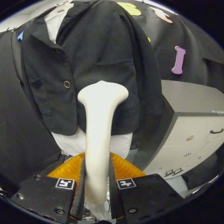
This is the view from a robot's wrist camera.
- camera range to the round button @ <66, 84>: 0.25 m
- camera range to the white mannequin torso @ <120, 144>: 0.36 m
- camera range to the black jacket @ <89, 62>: 0.22 m
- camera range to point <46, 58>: 0.21 m
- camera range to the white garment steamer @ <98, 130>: 0.13 m
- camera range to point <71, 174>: 0.07 m
